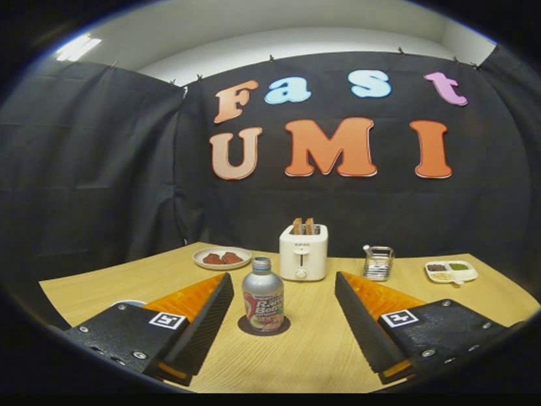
Question: Would you say the divided white dish near column 450, row 271 is behind the wooden table near column 311, row 351, depth-wise, from the camera's view? True or false?
Answer: True

Question: Would you say the silver bottle near column 263, row 301 is behind the white toaster near column 303, row 253, depth-wise, from the camera's view? True or false?
Answer: False

Question: Would you say the plate near column 221, row 263 is behind the dark round coaster near column 245, row 329, depth-wise, from the camera's view? True or false?
Answer: True

Question: Would you say the surface at column 150, row 146 is behind the surface at column 376, row 116, depth-wise, from the camera's view? True or false?
Answer: True

Question: Would you say the surface at column 237, row 312 is behind the surface at column 250, row 121, depth-wise, from the camera's view? True or false?
Answer: False

Question: What's the range from the camera to the surface at column 375, row 162? Give it in centimetres.
Answer: 70.2

Question: Check whether the distance from the camera to the surface at column 460, row 193 exceeds 100 centimetres. True or false?
Answer: False

Question: Need depth of the surface at column 434, row 132 from the camera. Give it in centimetres.
Answer: 59.2

